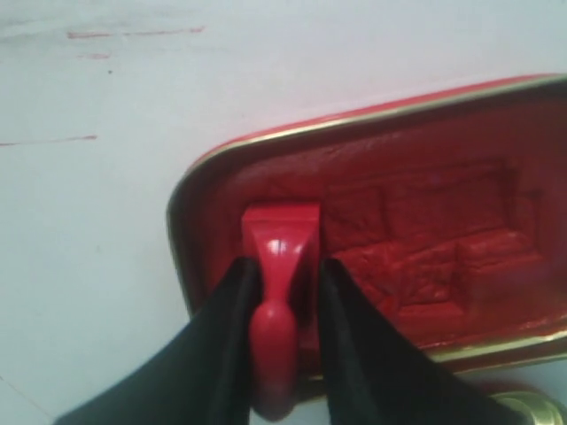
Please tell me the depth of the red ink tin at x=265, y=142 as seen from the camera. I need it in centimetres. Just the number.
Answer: 12.5
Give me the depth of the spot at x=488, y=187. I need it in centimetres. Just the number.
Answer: 12.8
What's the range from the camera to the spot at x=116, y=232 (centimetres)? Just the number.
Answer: 14.6
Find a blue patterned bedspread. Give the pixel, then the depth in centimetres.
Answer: Not visible
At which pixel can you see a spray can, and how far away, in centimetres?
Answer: No spray can in view
